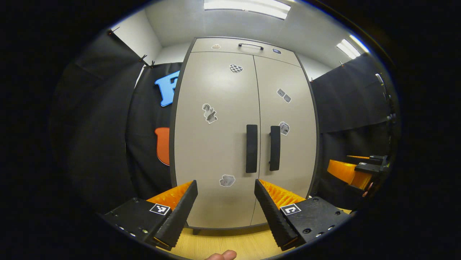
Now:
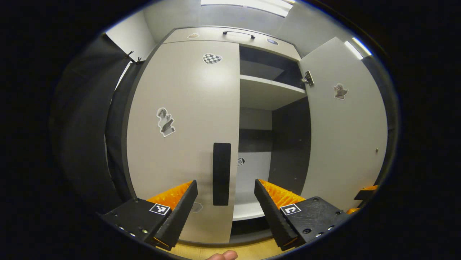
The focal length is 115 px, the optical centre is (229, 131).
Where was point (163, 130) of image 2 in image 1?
[208, 119]
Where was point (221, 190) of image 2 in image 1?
[252, 159]
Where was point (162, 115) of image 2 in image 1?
[207, 109]
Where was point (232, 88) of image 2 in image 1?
[254, 93]
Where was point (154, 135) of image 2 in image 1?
[200, 124]
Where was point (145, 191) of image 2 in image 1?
[187, 170]
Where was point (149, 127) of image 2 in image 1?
[196, 118]
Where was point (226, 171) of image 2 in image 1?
[255, 145]
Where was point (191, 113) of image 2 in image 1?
[228, 108]
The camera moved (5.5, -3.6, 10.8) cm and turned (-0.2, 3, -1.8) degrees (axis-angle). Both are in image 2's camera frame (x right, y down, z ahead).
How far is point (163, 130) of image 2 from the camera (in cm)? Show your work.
In image 1: (208, 119)
Lens distortion: too large to triangulate
Depth ≈ 19.8 cm
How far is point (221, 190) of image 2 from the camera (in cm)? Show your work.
In image 1: (252, 159)
Lens distortion: too large to triangulate
Depth ≈ 18.0 cm
